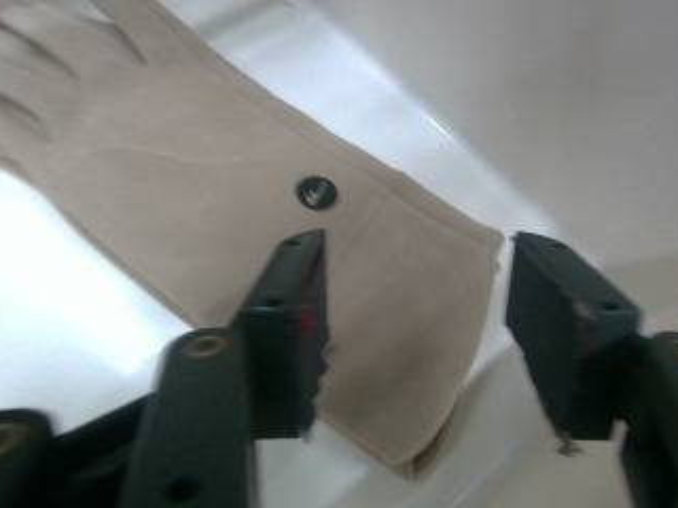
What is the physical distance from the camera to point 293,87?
8.32 inches

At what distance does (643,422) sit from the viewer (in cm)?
6.5

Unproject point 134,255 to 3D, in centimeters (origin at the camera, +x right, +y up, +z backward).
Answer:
(-7.7, 0.0, -17.9)

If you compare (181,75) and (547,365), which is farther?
(181,75)

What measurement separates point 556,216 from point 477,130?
0.05m

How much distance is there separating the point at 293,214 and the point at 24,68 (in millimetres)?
134

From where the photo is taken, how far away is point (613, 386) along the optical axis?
7.2 centimetres

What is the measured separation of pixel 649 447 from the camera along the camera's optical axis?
63 mm

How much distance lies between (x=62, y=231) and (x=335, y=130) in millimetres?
117

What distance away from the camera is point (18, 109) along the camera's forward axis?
0.655 feet

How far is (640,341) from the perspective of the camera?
0.07 m

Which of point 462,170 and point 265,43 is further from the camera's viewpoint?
point 265,43

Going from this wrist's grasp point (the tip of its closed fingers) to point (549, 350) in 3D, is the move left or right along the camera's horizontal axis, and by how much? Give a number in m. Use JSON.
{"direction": "right", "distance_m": 0.019}

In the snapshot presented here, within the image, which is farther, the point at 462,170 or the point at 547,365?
the point at 462,170

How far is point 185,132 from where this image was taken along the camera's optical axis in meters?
0.20

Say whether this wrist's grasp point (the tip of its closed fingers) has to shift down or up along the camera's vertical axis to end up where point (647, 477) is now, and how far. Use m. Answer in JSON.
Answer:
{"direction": "down", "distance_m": 0.026}

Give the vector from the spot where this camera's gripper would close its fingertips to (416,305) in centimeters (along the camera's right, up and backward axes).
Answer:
(0.9, -1.3, -5.7)

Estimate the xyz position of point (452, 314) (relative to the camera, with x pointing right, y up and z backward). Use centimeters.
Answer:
(4.2, -2.2, -16.5)

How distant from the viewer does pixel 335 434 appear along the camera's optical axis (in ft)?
0.52

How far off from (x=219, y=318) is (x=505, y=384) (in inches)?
4.19

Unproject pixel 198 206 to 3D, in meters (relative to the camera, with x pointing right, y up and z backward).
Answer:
(-0.055, 0.019, -0.186)

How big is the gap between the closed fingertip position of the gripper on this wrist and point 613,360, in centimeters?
4.9

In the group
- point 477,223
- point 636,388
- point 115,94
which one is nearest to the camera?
point 636,388

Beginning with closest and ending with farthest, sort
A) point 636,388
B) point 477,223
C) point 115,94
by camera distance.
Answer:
point 636,388
point 477,223
point 115,94

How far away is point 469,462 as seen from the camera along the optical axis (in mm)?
154

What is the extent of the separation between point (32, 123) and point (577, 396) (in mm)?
221
